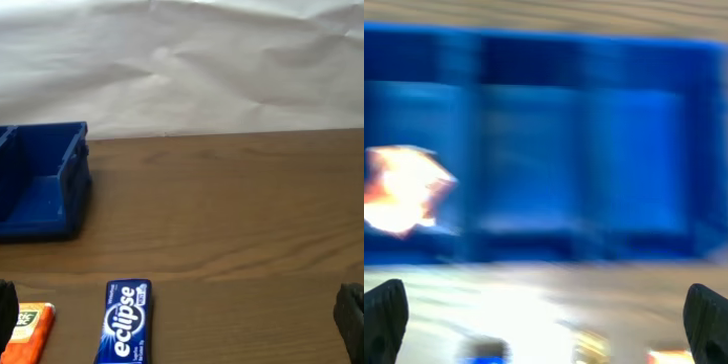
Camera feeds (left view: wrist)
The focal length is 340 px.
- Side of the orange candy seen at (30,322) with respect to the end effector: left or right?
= left
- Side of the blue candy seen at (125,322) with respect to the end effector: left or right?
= left
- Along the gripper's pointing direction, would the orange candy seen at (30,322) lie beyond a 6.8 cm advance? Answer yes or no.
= Yes
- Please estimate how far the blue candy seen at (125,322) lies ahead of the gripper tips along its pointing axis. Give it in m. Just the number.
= 0.104
